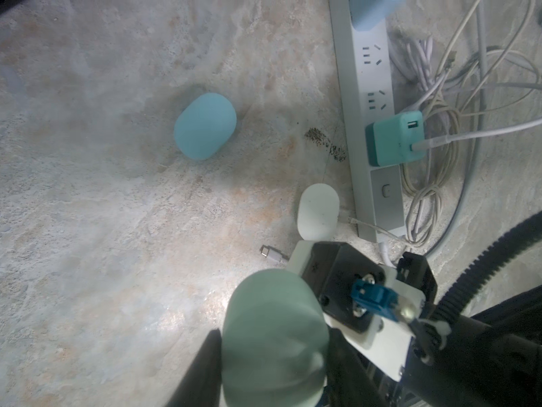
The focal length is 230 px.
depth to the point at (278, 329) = 8 centimeters
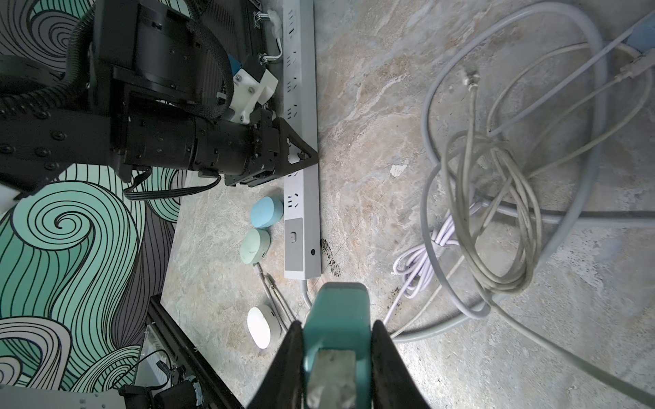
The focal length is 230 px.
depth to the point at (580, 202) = 19 centimeters
